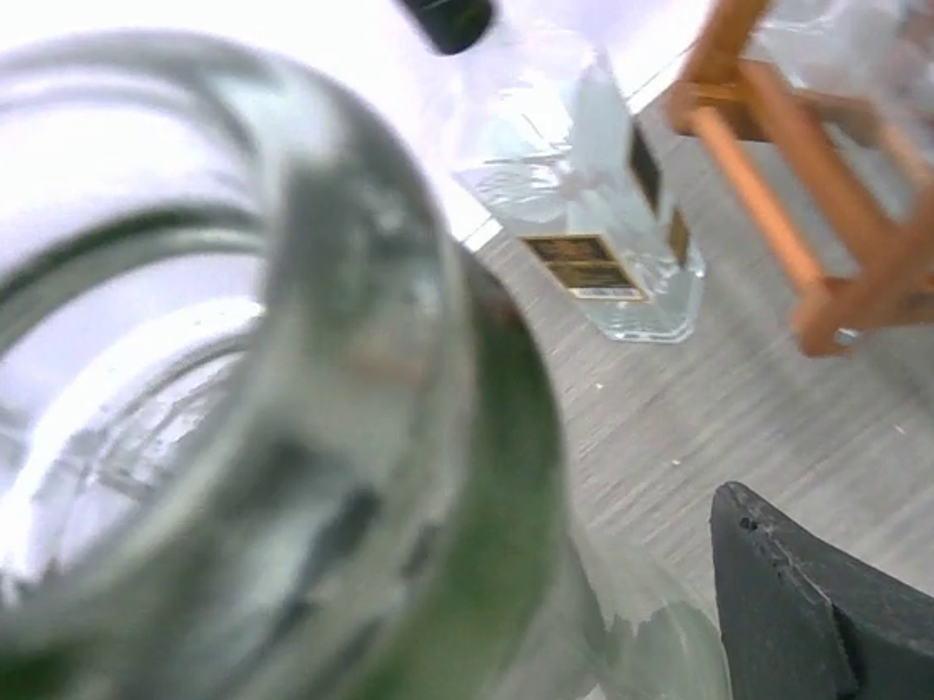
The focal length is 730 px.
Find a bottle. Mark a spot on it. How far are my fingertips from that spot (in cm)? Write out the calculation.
Where the fingertips would meet: pixel (553, 493), depth ~ 14.9 cm
Bottle: pixel (553, 163), depth ~ 28.9 cm
Ahead = object depth - fingertip depth = 28.9 - 14.9 = 14.0 cm
Right of the fingertips ~ -0.2 cm
Down from the fingertips ~ -11.5 cm
Total distance = sqrt(ahead**2 + right**2 + down**2) = sqrt(14.0**2 + (-0.2)**2 + (-11.5)**2) = 18.1 cm
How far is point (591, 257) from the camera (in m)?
0.350
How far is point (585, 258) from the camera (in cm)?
35.5
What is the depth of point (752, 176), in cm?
26.8
